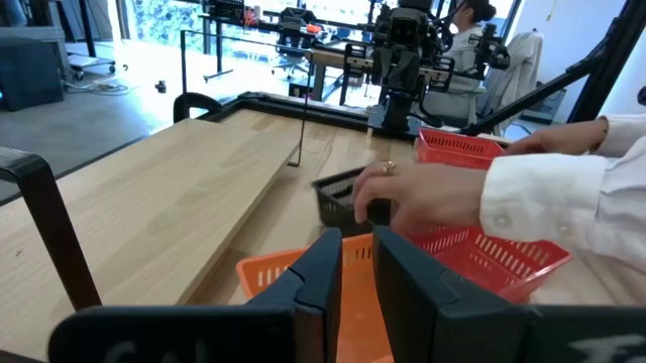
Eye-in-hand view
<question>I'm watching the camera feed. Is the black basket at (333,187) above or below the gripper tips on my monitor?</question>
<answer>In the photo, the black basket at (333,187) is above the gripper tips.</answer>
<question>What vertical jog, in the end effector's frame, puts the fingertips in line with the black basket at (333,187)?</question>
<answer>Move the gripper 4 inches down.</answer>
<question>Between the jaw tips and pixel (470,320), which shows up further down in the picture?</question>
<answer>In the picture, pixel (470,320) appears further down.</answer>
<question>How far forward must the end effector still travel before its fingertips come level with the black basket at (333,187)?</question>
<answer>12 inches ahead.</answer>
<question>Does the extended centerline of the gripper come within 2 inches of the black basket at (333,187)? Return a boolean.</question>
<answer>false</answer>
